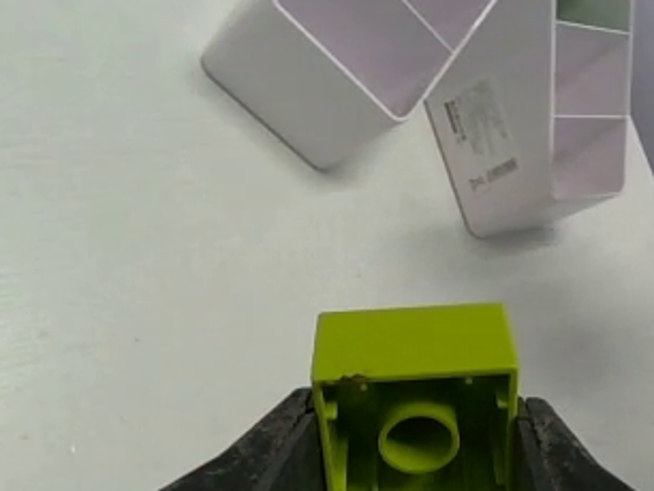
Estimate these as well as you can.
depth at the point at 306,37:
42.5 centimetres
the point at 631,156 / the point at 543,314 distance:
23.9 centimetres
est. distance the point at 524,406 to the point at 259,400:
30.1 centimetres
